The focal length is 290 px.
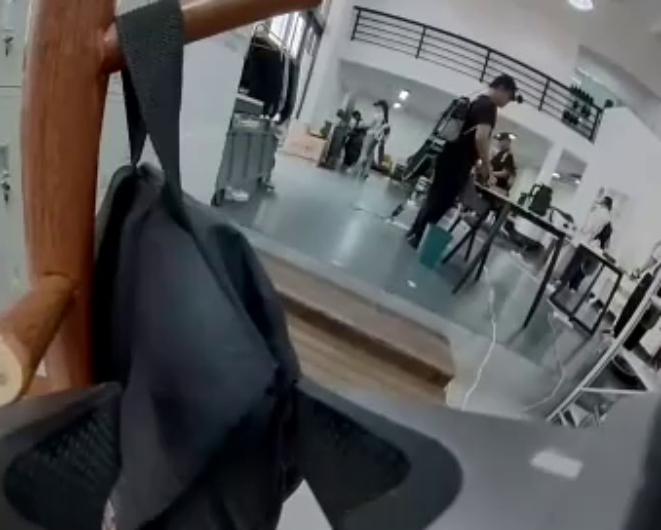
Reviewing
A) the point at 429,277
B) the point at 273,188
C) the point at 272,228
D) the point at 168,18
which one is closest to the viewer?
the point at 168,18

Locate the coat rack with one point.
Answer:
[78,41]

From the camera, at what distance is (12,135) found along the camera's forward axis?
47.0cm

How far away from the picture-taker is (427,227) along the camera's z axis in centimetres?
248.5

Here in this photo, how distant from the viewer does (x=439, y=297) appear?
7.113 ft

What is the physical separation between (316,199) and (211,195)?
4.647 ft

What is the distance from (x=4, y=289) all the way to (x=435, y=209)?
116.18 inches

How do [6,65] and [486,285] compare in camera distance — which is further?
[486,285]

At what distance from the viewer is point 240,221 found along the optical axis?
189.5 centimetres

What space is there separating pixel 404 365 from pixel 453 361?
31.3 cm

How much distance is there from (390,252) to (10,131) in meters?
2.517

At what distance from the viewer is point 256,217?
2.061 m

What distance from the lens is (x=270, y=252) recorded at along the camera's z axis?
1.868 metres

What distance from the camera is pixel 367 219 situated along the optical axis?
3.170 m

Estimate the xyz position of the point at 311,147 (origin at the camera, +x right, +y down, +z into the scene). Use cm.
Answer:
(-27.6, -218.6, 531.3)

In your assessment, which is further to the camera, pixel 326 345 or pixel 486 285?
pixel 486 285

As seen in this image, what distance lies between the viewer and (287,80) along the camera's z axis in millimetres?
2876

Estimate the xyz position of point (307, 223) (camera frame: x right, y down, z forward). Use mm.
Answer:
(-178, -334, 2369)
